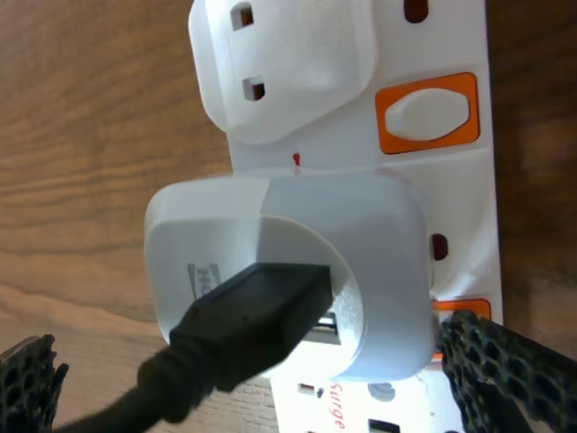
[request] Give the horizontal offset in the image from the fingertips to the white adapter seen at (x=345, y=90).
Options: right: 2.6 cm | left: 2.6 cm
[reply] right: 2.6 cm
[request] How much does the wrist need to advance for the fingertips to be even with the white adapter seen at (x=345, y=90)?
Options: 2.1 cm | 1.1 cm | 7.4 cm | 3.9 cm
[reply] 2.1 cm
